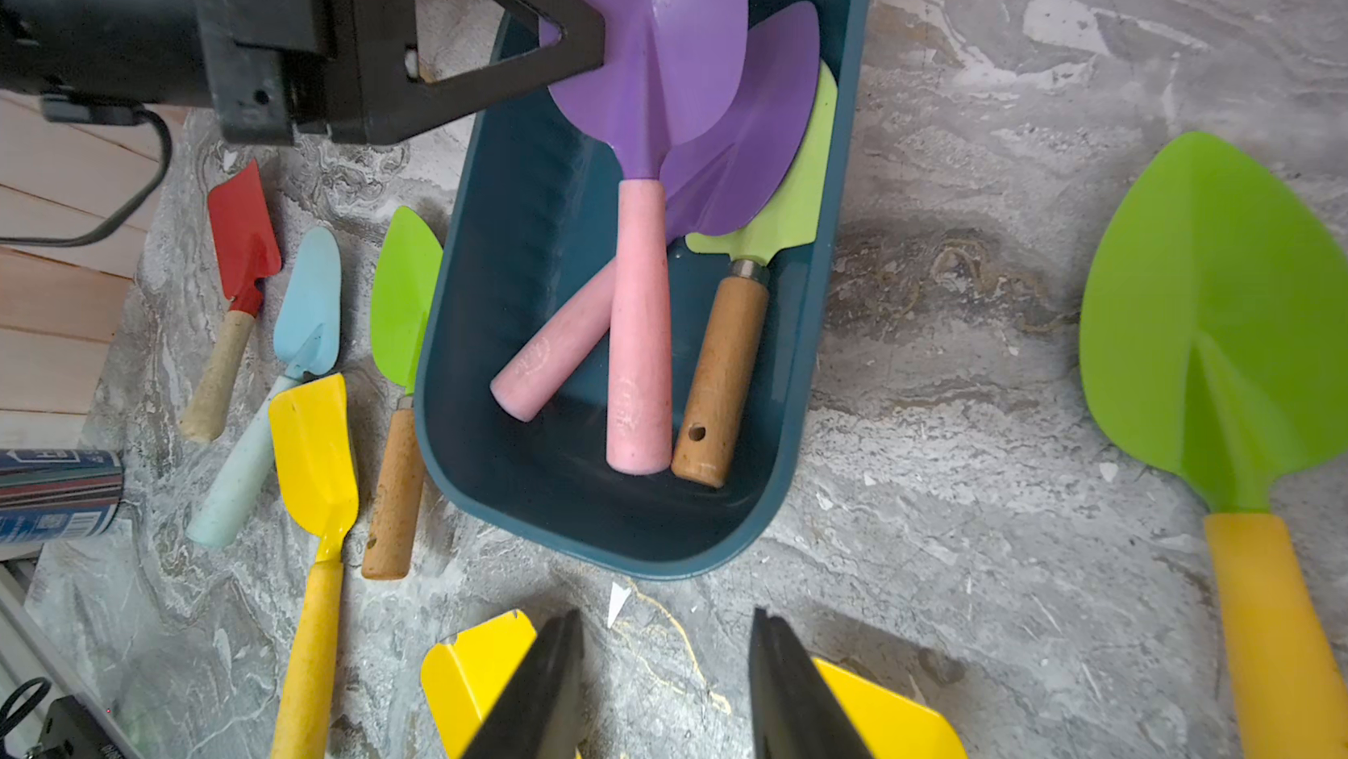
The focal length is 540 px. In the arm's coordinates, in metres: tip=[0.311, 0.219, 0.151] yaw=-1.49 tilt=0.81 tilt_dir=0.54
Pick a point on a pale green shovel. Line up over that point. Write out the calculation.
Pale green shovel: pixel (723, 361)
Going straight down, the gripper lands at: (817, 553)
Gap right in the image ≈ -0.027 m
Gap up in the image ≈ 0.068 m
Image right, in the arm's axes = (cos(yaw), sin(yaw)) = (cos(-1.49), sin(-1.49)) = (0.081, -0.997)
Image up, in the arm's axes = (-sin(yaw), cos(yaw)) = (0.997, 0.081)
Move = gap right × image right + gap up × image up = -0.027 × (0.081, -0.997) + 0.068 × (0.997, 0.081) = (0.066, 0.032) m
New position = tip + move = (0.311, 0.219) + (0.066, 0.032) = (0.377, 0.251) m
Distance to move = √(0.066² + 0.032²) = 0.073 m
Lined up before the move (within 0.02 m)? 0.073 ≥ 0.02, so no
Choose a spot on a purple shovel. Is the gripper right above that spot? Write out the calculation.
Purple shovel: pixel (646, 69)
Going straight down, the gripper lands at: (817, 553)
Gap right in the image ≈ -0.034 m
Gap up in the image ≈ 0.157 m
Image right, in the arm's axes = (cos(yaw), sin(yaw)) = (cos(-1.49), sin(-1.49)) = (0.081, -0.997)
Image up, in the arm's axes = (-sin(yaw), cos(yaw)) = (0.997, 0.081)
Move = gap right × image right + gap up × image up = -0.034 × (0.081, -0.997) + 0.157 × (0.997, 0.081) = (0.154, 0.047) m
New position = tip + move = (0.311, 0.219) + (0.154, 0.047) = (0.465, 0.266) m
Distance to move = √(0.154² + 0.047²) = 0.161 m
Lined up (within 0.02 m)? 0.161 ≥ 0.02, so no
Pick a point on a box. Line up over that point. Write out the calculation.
Box: pixel (504, 279)
Going straight down, the gripper lands at: (817, 553)
Gap right in the image ≈ -0.132 m
Gap up in the image ≈ 0.112 m
Image right, in the arm's axes = (cos(yaw), sin(yaw)) = (cos(-1.49), sin(-1.49)) = (0.081, -0.997)
Image up, in the arm's axes = (-sin(yaw), cos(yaw)) = (0.997, 0.081)
Move = gap right × image right + gap up × image up = -0.132 × (0.081, -0.997) + 0.112 × (0.997, 0.081) = (0.101, 0.141) m
New position = tip + move = (0.311, 0.219) + (0.101, 0.141) = (0.412, 0.360) m
Distance to move = √(0.101² + 0.141²) = 0.173 m
Lined up before the move (within 0.02 m)? 0.173 ≥ 0.02, so no
